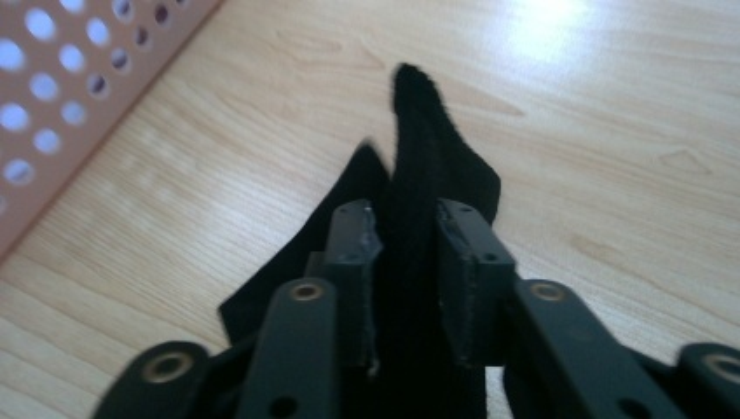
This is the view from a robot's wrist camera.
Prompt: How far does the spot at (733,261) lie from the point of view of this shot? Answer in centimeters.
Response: 15.3 centimeters or so.

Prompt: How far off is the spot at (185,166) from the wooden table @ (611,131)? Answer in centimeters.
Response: I get 19.7 centimeters.

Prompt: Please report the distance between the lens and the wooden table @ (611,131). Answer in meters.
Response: The wooden table @ (611,131) sits about 0.177 meters away.

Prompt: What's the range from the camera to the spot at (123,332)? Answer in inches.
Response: Maybe 5.6 inches.

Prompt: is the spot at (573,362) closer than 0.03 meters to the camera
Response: no

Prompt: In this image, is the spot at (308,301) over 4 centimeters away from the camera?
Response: yes

